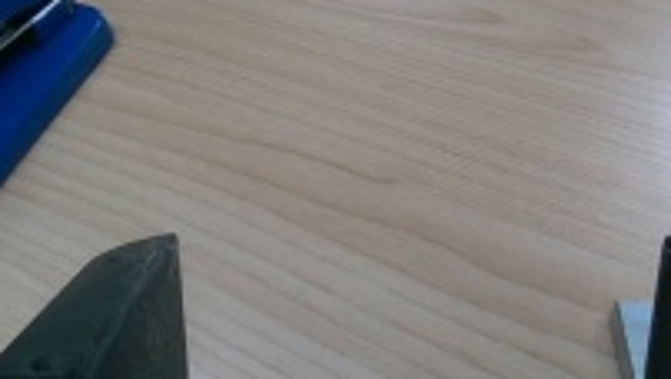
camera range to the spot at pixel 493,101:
241 millimeters
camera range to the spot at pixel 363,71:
253 millimeters
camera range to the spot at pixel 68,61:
242 millimeters
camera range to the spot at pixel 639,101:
240 millimeters
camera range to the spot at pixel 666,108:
238 millimeters
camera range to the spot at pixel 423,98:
243 millimeters
